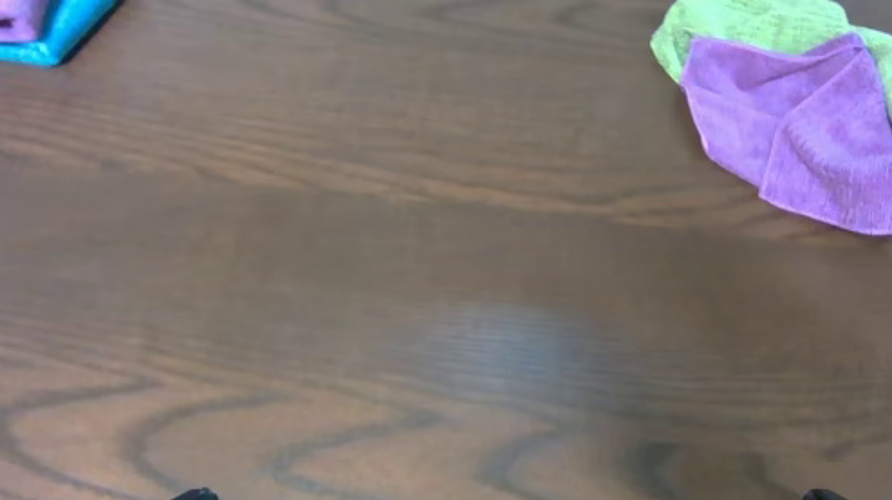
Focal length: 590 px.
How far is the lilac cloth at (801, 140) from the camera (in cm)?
46.8
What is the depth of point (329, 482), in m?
0.37
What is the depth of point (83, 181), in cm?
47.8
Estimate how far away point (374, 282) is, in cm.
44.0
